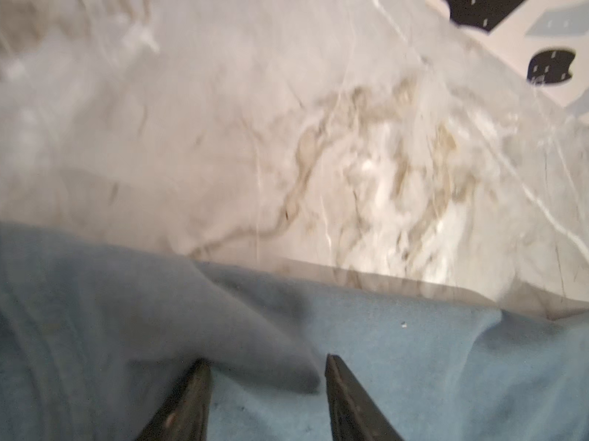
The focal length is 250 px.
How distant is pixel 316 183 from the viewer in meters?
0.12

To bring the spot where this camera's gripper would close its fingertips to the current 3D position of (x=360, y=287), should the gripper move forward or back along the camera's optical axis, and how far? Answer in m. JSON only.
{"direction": "forward", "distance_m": 0.038}

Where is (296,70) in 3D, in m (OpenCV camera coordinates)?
(0.000, -0.065, 0.120)

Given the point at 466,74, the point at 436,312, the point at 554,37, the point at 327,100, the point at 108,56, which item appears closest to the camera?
the point at 108,56

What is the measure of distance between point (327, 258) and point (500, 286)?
140 millimetres

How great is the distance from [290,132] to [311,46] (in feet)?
0.14

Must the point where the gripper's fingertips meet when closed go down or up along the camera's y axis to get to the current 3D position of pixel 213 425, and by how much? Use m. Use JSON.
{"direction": "down", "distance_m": 0.019}

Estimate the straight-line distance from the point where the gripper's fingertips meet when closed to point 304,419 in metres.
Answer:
0.03

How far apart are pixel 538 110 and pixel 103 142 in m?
0.29

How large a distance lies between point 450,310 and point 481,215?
0.216 feet

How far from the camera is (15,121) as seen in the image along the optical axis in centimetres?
7.1

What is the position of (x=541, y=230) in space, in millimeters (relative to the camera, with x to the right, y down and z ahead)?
(186, 7, 211)

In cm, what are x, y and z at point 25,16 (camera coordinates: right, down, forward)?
(-8.7, -6.2, 7.4)

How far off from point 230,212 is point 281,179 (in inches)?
1.07

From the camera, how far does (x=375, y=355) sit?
125 millimetres

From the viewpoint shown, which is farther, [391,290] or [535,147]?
[535,147]

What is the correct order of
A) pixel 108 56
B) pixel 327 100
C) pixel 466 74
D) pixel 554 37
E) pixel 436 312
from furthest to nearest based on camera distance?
pixel 554 37 → pixel 466 74 → pixel 436 312 → pixel 327 100 → pixel 108 56

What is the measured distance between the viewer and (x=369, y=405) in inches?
2.71

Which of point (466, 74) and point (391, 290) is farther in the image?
point (466, 74)

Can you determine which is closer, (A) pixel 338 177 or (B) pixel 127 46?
(B) pixel 127 46

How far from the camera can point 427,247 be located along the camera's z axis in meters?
0.15

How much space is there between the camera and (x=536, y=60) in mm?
229

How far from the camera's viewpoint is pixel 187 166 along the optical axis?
9.4cm

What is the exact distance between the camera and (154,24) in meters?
0.09

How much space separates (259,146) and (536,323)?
22.0 cm

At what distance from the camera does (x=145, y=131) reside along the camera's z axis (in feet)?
0.29

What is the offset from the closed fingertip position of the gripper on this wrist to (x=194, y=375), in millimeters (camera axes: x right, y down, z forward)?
(-22, -6, -14)
